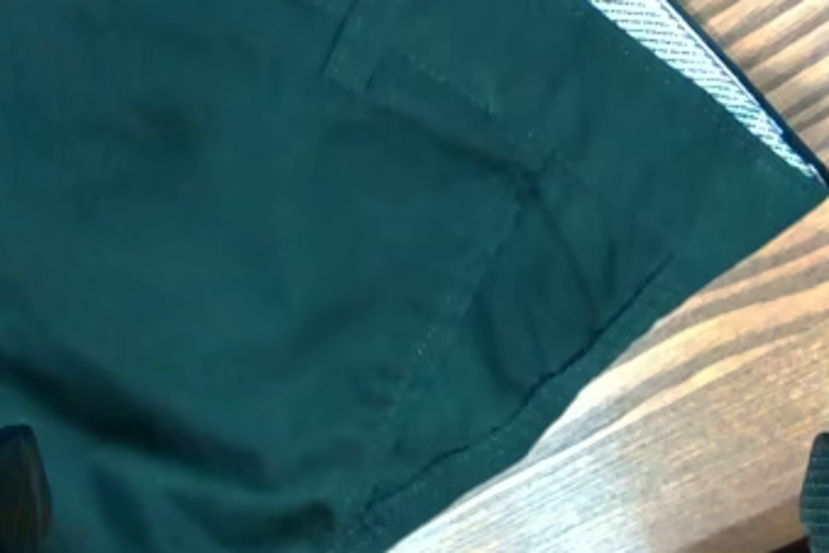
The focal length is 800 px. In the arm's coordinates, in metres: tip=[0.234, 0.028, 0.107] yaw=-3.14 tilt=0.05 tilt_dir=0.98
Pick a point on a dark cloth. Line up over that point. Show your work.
Dark cloth: pixel (182, 170)
Spot straight below the gripper: (458, 106)
Error right in the picture ≈ -0.073 m
Error up in the picture ≈ -0.021 m
Picture right, in the arm's axes = (cos(yaw), sin(yaw)) = (cos(-3.14), sin(-3.14)) = (-1.000, -0.002)
Picture up, in the arm's axes = (-sin(yaw), cos(yaw)) = (0.002, -1.000)
Move = error right × picture right + error up × picture up = -0.073 × (-1.000, -0.002) + (-0.021) × (0.002, -1.000) = (0.073, 0.021) m
New position = tip + move = (0.234, 0.028) + (0.073, 0.021) = (0.307, 0.049) m
Length of the move = √(0.073² + 0.021²) = 0.076 m
Lined up to begin with (within 0.02 m)? 0.076 ≥ 0.02, so no
